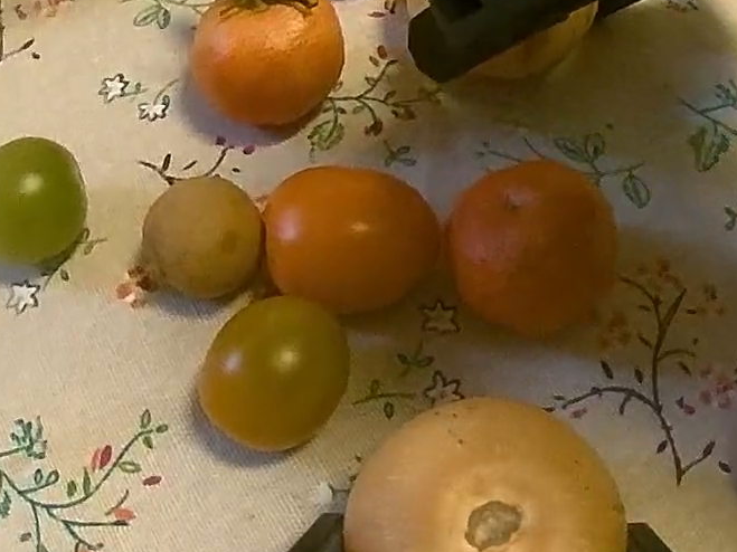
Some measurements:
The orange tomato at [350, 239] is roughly 4 centimeters across.
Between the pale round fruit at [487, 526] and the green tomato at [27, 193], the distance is 12 centimeters.
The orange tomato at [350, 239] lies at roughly 17 centimeters from the camera.
